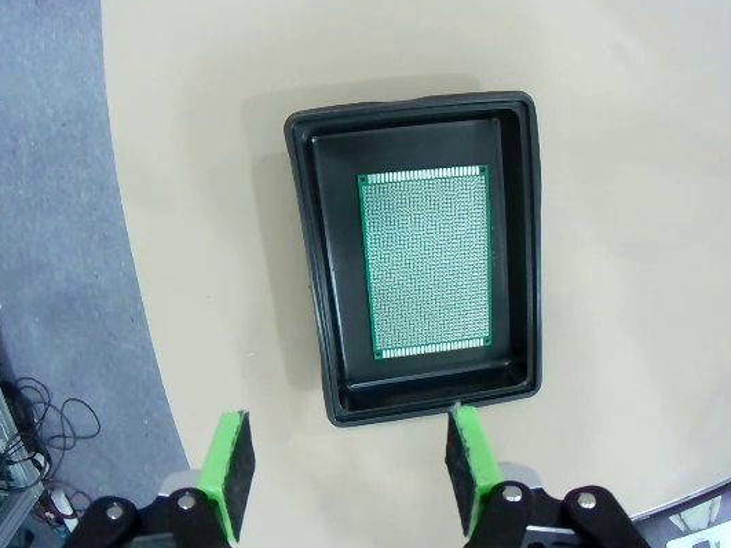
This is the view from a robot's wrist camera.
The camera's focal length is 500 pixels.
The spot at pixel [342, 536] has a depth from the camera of 36.9 cm.
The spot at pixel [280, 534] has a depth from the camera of 36.5 cm.
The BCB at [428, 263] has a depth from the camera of 30.4 cm.
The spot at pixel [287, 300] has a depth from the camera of 30.8 cm.
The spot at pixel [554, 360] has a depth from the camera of 33.6 cm.
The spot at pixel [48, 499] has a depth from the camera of 134.6 cm.
